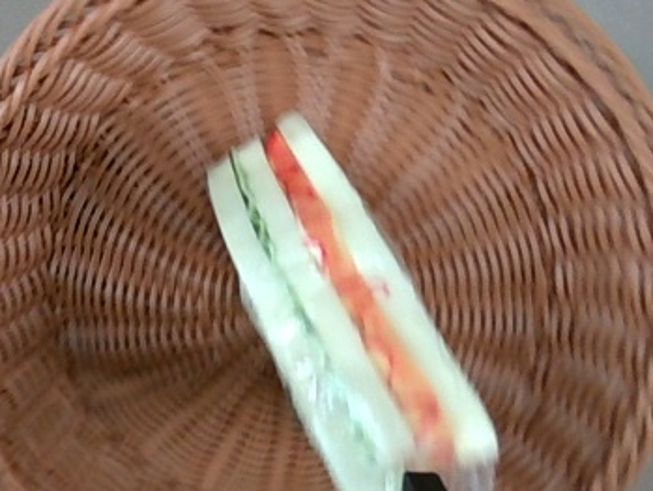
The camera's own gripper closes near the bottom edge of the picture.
> tcp to the sandwich at (350, 334) along the approach axis, how far
Answer in centimetres. Write numbers in words.
Seven centimetres.
> Is the fingertip distance to the basket at (45, 353) shorter than 30 centimetres?
Yes.
> Before grasping the sandwich at (350, 334), what lateral and vertical alignment move is needed? Answer in centimetres. Write numbers in words.
Right: five centimetres, up: one centimetre.
